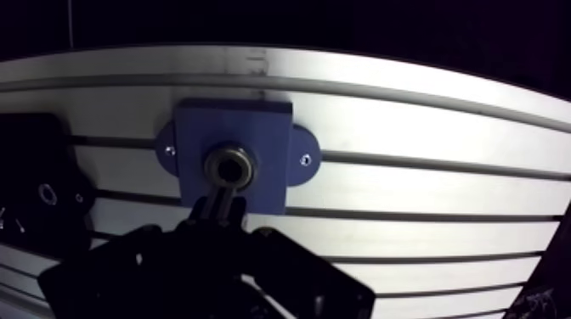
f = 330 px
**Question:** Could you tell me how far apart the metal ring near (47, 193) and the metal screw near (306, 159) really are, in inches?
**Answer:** It comes to 9.5 inches.

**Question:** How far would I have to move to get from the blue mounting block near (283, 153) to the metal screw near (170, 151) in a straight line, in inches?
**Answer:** I'd say 3.3 inches.

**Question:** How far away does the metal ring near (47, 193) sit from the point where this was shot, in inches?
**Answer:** Roughly 9.8 inches.

